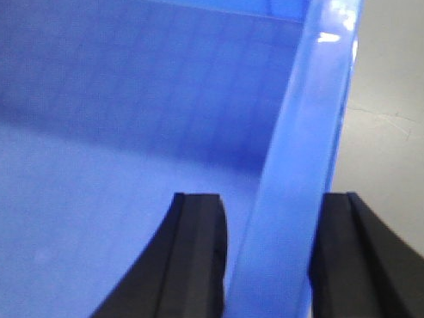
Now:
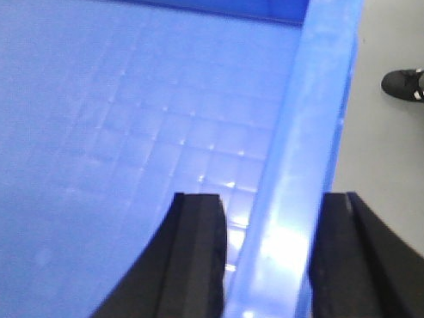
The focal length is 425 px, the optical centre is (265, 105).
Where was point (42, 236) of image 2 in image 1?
[42, 236]
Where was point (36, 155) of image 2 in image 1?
[36, 154]
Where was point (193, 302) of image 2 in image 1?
on the gripper
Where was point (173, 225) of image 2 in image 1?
on the gripper
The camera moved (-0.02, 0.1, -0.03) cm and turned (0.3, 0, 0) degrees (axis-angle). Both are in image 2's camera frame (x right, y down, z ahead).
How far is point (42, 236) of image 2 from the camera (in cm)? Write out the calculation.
In image 1: (42, 236)
Lens distortion: small
With the camera's turn undone = (42, 236) rotated by (-0.3, 0, 0) degrees = (42, 238)
Disparity in y = 238 - 236 = 2 px, too small to triangulate
Depth by eye ≈ 25.7 cm
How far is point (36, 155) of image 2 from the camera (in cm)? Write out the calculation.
In image 1: (36, 154)
Lens distortion: small
With the camera's turn undone = (36, 154) rotated by (-0.3, 0, 0) degrees = (36, 156)
Disparity in y = 156 - 155 = 1 px, too small to triangulate
Depth by eye ≈ 29.3 cm
